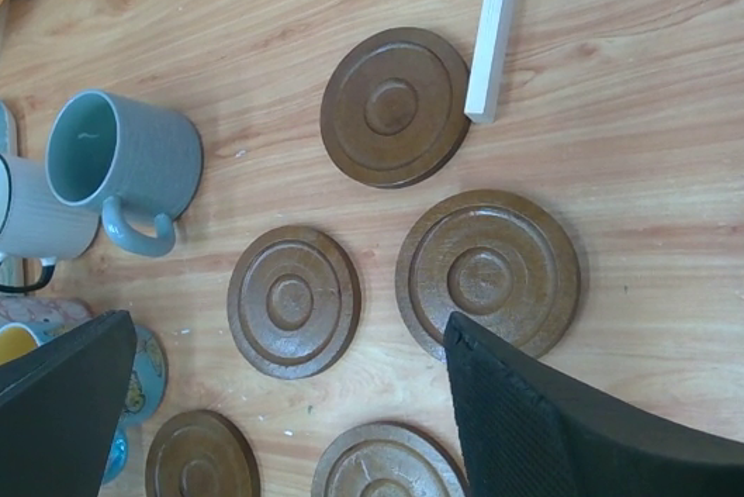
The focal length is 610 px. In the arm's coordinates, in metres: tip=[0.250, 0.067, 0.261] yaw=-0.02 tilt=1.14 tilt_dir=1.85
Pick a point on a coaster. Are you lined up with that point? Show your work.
Coaster: at (393, 104)
Going straight down, the gripper lands at: (522, 342)
Offset right in the image ~ -0.072 m
Offset up in the image ~ 0.160 m
Image right, in the arm's axes = (cos(yaw), sin(yaw)) = (cos(-0.02), sin(-0.02)) = (1.000, -0.020)
Image up, in the arm's axes = (-sin(yaw), cos(yaw)) = (0.020, 1.000)
Move = offset right * image right + offset up * image up = -0.072 * (1.000, -0.020) + 0.160 * (0.020, 1.000) = (-0.069, 0.161) m
New position = tip + move = (0.250, 0.067) + (-0.069, 0.161) = (0.181, 0.228) m
Distance to move = sqrt((-0.069)**2 + 0.161**2) = 0.175 m
Lined up (within 0.02 m)? 0.175 >= 0.02, so no
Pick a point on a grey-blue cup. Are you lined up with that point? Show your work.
Grey-blue cup: at (124, 144)
Going straight down, the gripper lands at: (522, 342)
Offset right in the image ~ -0.255 m
Offset up in the image ~ 0.145 m
Image right, in the arm's axes = (cos(yaw), sin(yaw)) = (cos(-0.02), sin(-0.02)) = (1.000, -0.020)
Image up, in the arm's axes = (-sin(yaw), cos(yaw)) = (0.020, 1.000)
Move = offset right * image right + offset up * image up = -0.255 * (1.000, -0.020) + 0.145 * (0.020, 1.000) = (-0.252, 0.150) m
New position = tip + move = (0.250, 0.067) + (-0.252, 0.150) = (-0.002, 0.217) m
Distance to move = sqrt((-0.252)**2 + 0.150**2) = 0.293 m
Lined up (within 0.02 m)? 0.293 >= 0.02, so no
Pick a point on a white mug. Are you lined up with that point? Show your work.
White mug: at (11, 221)
Going straight down, the gripper lands at: (522, 342)
Offset right in the image ~ -0.376 m
Offset up in the image ~ 0.099 m
Image right, in the arm's axes = (cos(yaw), sin(yaw)) = (cos(-0.02), sin(-0.02)) = (1.000, -0.020)
Image up, in the arm's axes = (-sin(yaw), cos(yaw)) = (0.020, 1.000)
Move = offset right * image right + offset up * image up = -0.376 * (1.000, -0.020) + 0.099 * (0.020, 1.000) = (-0.374, 0.107) m
New position = tip + move = (0.250, 0.067) + (-0.374, 0.107) = (-0.124, 0.174) m
Distance to move = sqrt((-0.374)**2 + 0.107**2) = 0.389 m
Lined up (within 0.02 m)? 0.389 >= 0.02, so no
